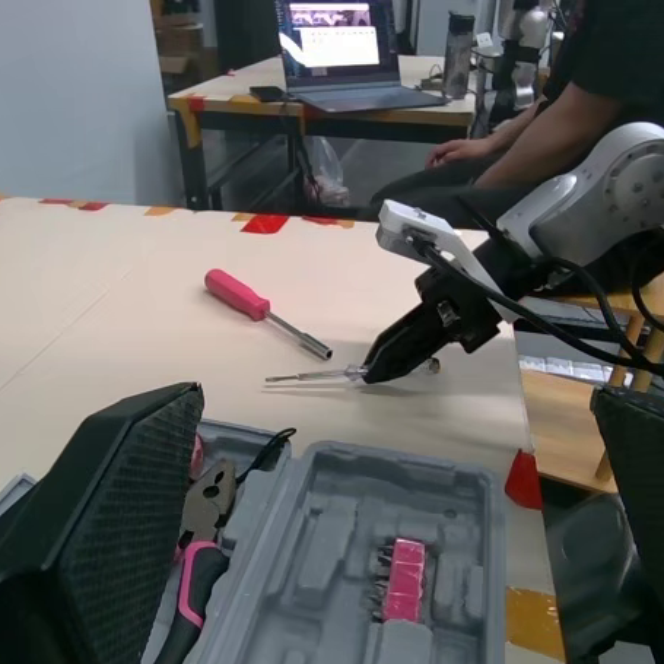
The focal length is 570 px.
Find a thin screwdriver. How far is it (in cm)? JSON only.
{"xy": [221, 283], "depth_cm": 53.9}
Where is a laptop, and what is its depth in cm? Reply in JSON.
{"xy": [361, 44], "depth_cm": 130.6}
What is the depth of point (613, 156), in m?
0.337
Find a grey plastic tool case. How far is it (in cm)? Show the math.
Position in the image: (292, 634)
Edges: (228, 571), (504, 571)
Size in the image = 504 − 228 = 276 px
True size ≈ 14.1 cm
Distance from the camera = focal length × true size / size in the image = 570 × 14.1 / 276 = 29.1 cm
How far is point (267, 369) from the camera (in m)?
0.453
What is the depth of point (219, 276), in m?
0.544
